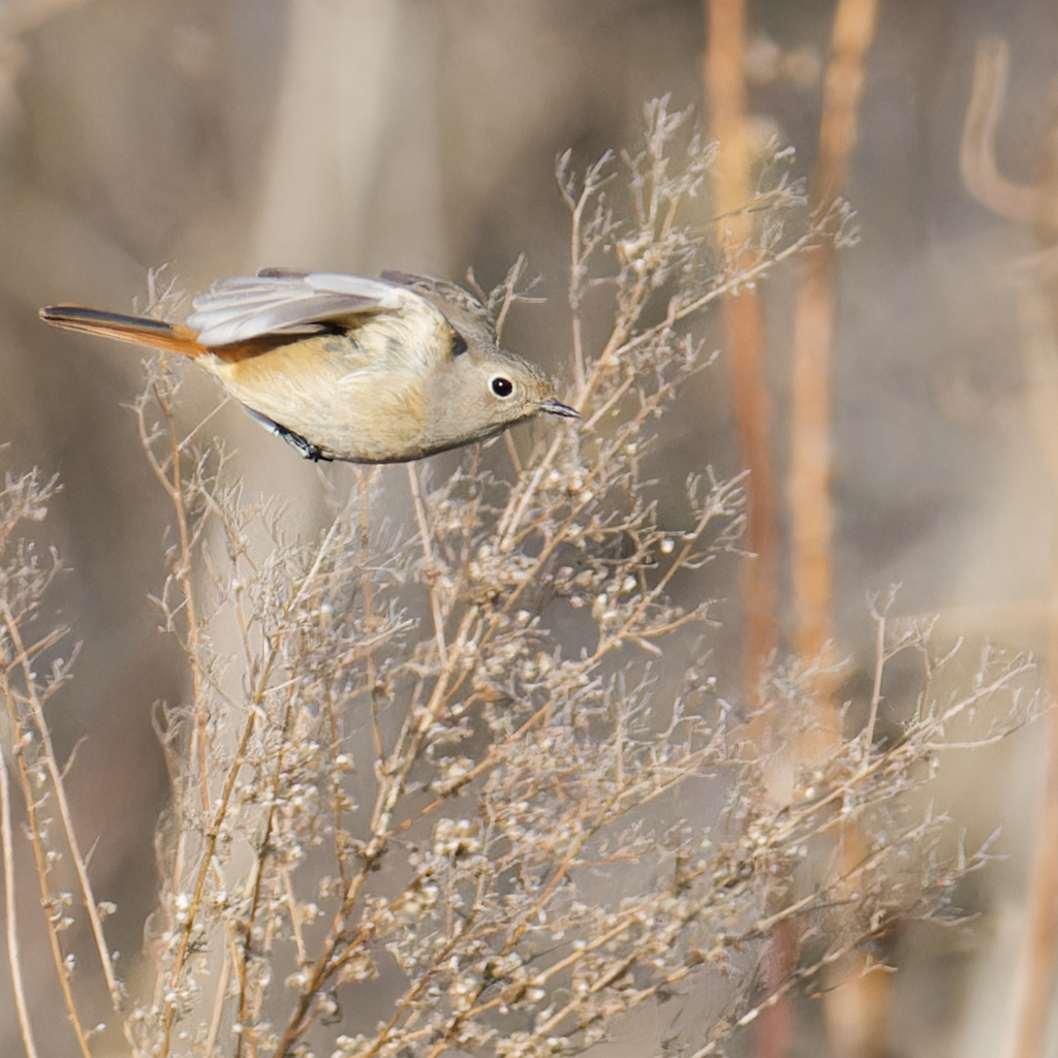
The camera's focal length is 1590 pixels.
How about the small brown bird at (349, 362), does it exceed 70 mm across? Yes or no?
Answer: No
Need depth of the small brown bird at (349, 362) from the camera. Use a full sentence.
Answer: The z-distance from the camera to the small brown bird at (349, 362) is 40.3 cm.
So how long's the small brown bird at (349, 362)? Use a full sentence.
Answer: Taking its longest dimension, the small brown bird at (349, 362) measures about 14.0 cm.
